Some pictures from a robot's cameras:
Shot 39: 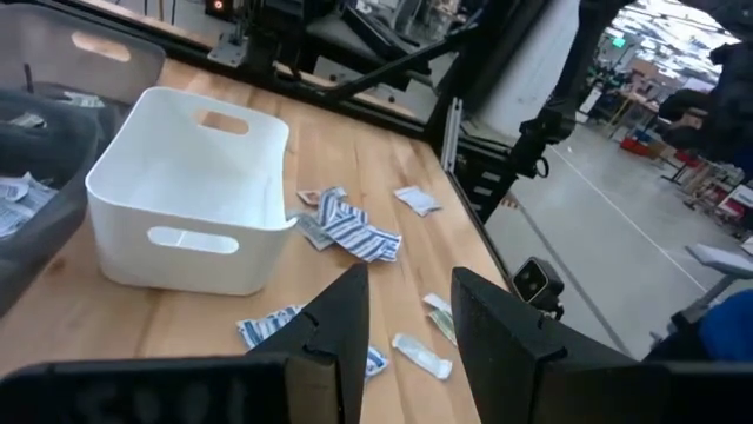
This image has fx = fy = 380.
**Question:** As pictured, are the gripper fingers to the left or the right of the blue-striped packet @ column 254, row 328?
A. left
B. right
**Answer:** B

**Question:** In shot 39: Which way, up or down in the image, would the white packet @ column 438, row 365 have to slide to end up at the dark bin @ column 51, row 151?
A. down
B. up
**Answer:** B

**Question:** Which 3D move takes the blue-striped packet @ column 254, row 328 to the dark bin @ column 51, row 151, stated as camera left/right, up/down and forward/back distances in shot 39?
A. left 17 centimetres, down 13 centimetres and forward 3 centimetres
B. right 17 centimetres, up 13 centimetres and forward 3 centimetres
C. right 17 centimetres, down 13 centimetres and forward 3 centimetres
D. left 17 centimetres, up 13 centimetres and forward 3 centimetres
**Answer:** D

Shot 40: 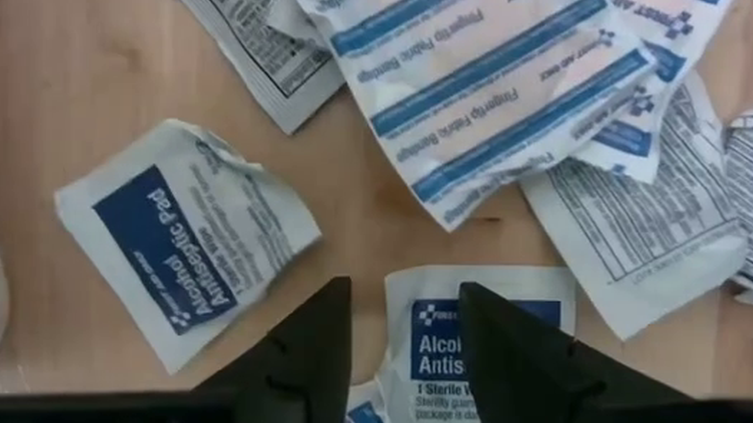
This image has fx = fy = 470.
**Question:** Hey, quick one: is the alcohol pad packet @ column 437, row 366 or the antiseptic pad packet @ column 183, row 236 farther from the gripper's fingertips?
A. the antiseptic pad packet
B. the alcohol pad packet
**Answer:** A

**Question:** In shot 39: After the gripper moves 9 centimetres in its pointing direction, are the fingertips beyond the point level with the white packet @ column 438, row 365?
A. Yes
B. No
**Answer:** B

